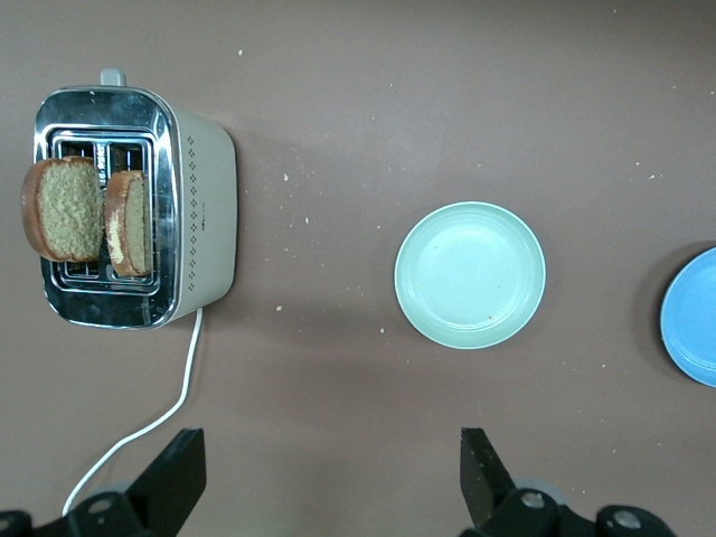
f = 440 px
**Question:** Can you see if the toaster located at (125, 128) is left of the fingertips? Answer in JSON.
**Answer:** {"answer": true}

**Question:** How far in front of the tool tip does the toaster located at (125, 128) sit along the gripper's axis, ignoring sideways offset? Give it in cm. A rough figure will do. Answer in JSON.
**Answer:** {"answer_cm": 28}

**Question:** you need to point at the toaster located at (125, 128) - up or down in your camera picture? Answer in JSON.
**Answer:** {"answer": "up"}

